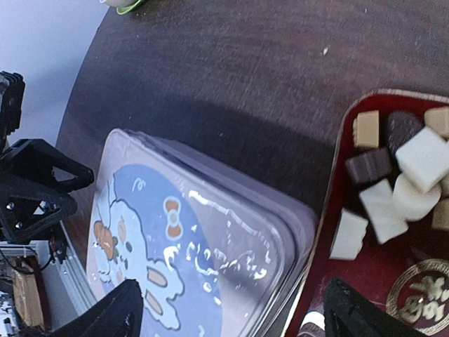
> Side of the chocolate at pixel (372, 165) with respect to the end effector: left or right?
Right.
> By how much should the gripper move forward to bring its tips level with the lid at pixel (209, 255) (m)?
0.026 metres.
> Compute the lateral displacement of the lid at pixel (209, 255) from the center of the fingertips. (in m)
Left: 0.011 metres.
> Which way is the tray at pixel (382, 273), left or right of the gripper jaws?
Right.
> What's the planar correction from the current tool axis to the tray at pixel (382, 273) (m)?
Right: 0.096 metres; down: 0.022 metres.
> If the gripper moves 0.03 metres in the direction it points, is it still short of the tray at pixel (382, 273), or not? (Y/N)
N.
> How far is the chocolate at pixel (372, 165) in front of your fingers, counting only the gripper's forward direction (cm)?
4.4 centimetres.
